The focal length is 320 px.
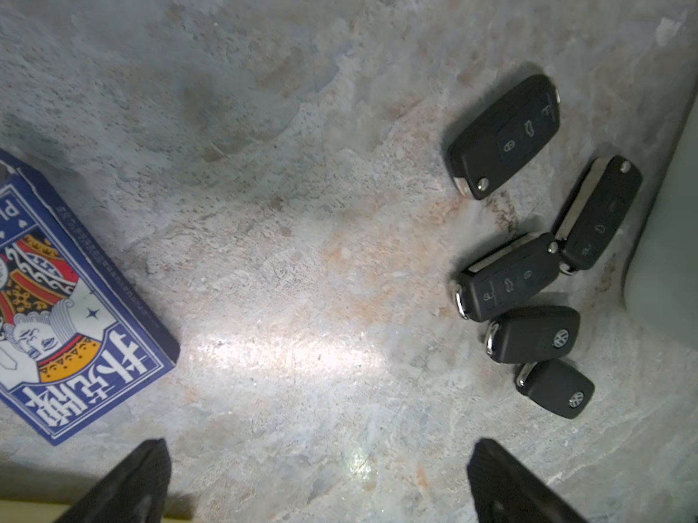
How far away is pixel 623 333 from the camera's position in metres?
0.270

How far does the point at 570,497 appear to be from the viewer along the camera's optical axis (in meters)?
0.306

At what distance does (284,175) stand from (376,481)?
19.5cm

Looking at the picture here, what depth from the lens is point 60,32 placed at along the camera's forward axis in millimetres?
107

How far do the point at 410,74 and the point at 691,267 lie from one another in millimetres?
203

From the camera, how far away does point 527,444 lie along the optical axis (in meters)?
0.264

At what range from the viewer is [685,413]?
0.337 meters

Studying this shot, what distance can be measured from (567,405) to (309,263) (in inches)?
8.46

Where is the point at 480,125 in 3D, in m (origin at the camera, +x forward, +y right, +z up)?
(0.167, 0.064, 0.063)

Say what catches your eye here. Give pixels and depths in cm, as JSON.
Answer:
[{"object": "blue playing-card box", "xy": [14, 302], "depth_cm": 10.3}]

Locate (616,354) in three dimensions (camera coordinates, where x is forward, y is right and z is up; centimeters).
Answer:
(27.5, 21.0, -6.9)

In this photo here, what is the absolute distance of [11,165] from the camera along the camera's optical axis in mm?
97

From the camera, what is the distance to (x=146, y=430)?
5.91 inches

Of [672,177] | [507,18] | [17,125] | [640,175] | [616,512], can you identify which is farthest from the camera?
[616,512]

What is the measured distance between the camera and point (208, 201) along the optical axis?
138mm

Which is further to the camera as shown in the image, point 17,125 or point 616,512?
point 616,512

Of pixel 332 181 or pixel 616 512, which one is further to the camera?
pixel 616 512

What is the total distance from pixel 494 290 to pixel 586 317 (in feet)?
0.362
